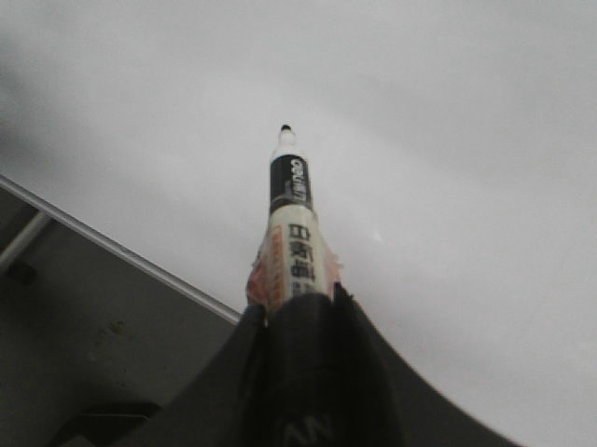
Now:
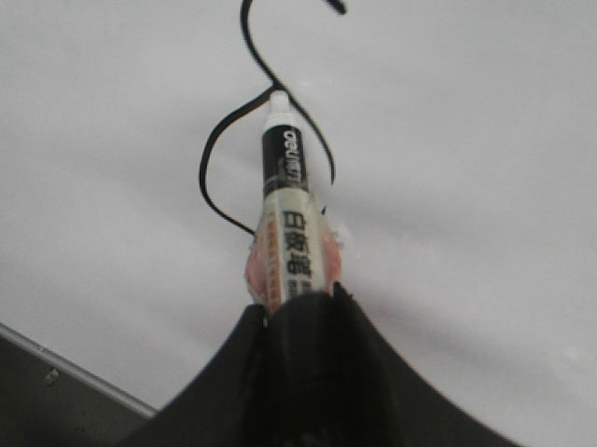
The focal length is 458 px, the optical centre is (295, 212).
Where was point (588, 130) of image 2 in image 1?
[517, 25]
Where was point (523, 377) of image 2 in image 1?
[490, 227]
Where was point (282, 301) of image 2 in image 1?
moved
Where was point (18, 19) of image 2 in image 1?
out of view
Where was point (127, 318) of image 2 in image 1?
[203, 214]
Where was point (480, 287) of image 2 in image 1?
[458, 152]
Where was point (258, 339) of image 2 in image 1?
on the gripper
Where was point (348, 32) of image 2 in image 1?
out of view
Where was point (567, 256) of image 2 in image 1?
[512, 120]
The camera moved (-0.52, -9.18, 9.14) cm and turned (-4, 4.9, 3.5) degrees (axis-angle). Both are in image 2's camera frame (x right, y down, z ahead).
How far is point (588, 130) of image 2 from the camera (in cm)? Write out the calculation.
Match in image 1: (517, 25)
Lens distortion: small
Corrected for the turn = (517, 25) rotated by (4, -4.9, -3.5) degrees = (464, -18)
Shift in y = -18 − 130 = -148 px
Pixels from centre = -18 − 212 = -230 px
Depth = (focal length × move down − pixels from centre × move ahead) / shift = (458 × (-9.18) − (-230) × 9.14) / (-148) = (-4204.44 − (-2102.2)) / (-148) = -2102.24 / (-148) = 14.2 cm
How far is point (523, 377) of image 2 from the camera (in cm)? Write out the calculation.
Match in image 1: (490, 227)
Lens distortion: small
Corrected for the turn = (490, 227) rotated by (4, -4.9, -3.5) degrees = (445, 185)
Shift in y = 185 − 377 = -192 px
Pixels from centre = 185 − 212 = -27 px
Depth = (focal length × move down − pixels from centre × move ahead) / shift = (458 × (-9.18) − (-27) × 9.14) / (-192) = (-4204.44 − (-246.78)) / (-192) = -3957.66 / (-192) = 20.6 cm
